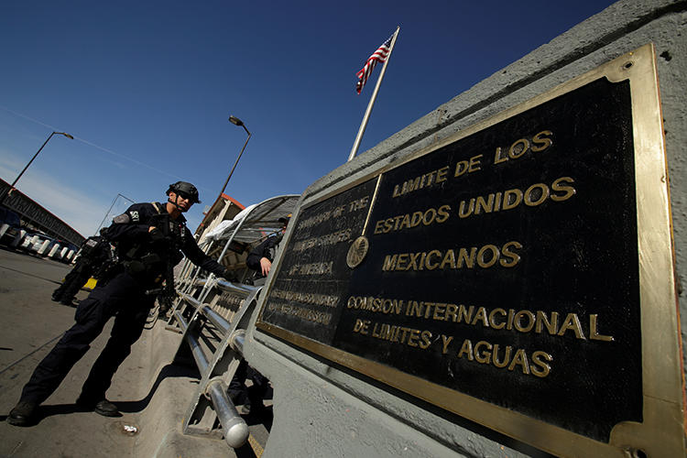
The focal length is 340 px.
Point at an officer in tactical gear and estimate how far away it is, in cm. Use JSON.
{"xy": [119, 300], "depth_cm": 200.7}
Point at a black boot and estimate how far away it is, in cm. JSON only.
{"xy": [99, 407], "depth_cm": 188.1}
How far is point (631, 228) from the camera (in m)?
0.80
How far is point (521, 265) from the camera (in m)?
0.89
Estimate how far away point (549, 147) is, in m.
0.95
